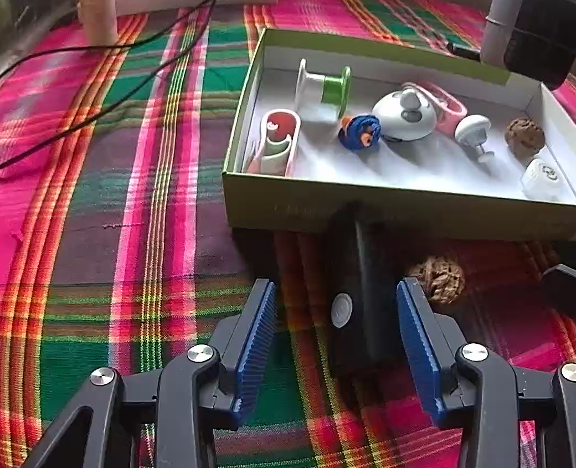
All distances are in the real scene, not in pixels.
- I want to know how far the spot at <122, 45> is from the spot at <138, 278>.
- 23 centimeters.
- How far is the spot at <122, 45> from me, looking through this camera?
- 25 centimeters.
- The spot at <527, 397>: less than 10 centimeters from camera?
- Yes.
